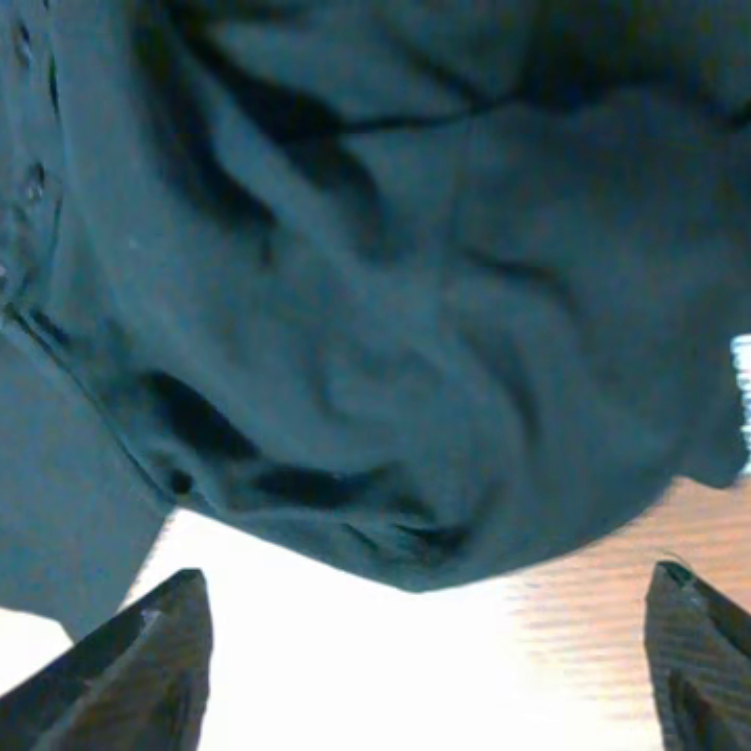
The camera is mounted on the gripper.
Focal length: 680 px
How far ahead of your fingertips is the fabric seen at column 386, row 272, counting only the way the gripper faces, in mm? 130 mm
vertical gripper-frame offset to the fabric seen at column 386, row 272, in mm? up 12 mm
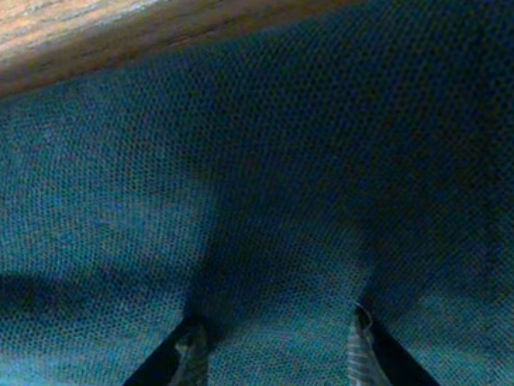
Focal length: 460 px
vertical gripper-frame offset to the cloth seen at column 321, row 144, in mm? up 45 mm
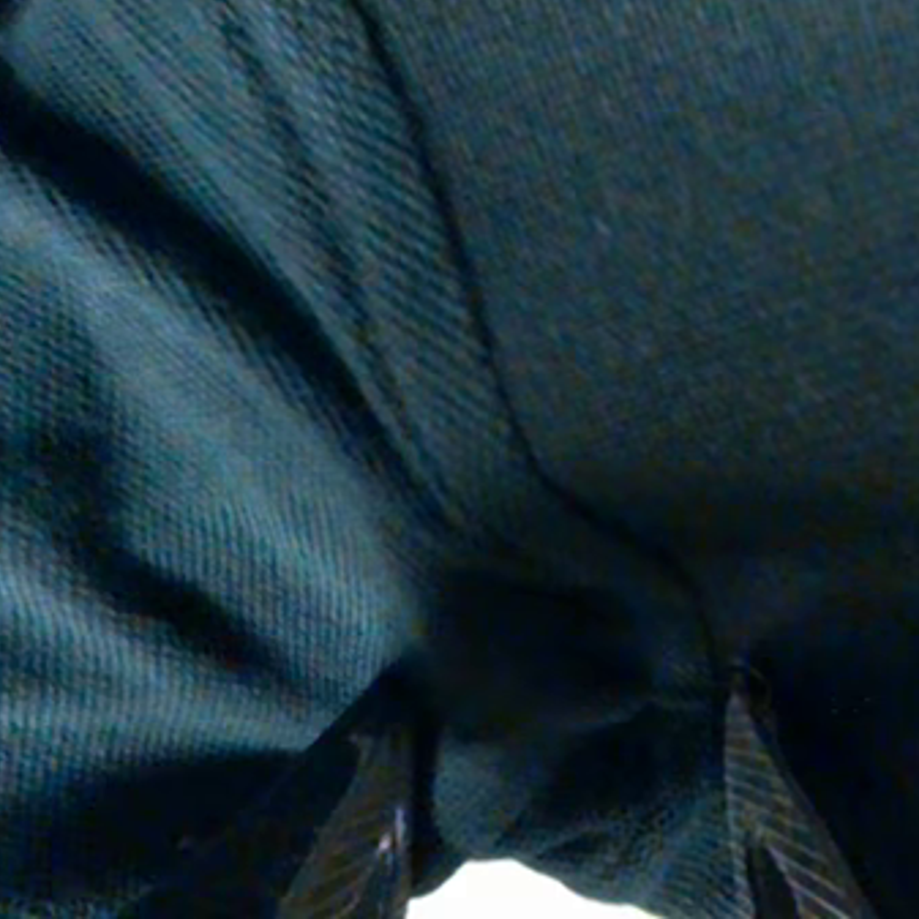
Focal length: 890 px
vertical gripper-frame offset to the cloth seen at column 849, row 265, in mm? up 52 mm
